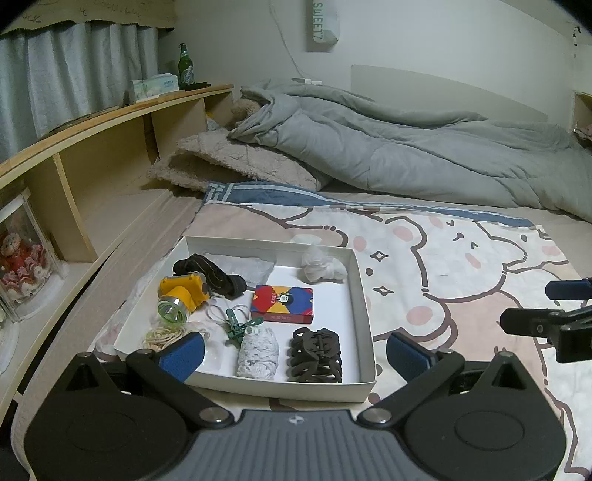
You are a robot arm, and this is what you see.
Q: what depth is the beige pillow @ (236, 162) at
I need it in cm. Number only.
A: 68.0
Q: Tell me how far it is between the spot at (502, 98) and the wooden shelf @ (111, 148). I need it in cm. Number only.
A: 174.1
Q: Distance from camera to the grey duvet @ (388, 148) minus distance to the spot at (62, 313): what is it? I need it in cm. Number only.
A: 39.6
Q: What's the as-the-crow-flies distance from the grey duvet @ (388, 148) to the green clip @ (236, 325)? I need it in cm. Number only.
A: 72.4
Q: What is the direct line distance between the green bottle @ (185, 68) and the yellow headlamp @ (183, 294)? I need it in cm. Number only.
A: 116.0
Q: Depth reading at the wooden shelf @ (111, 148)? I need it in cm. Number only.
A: 72.6
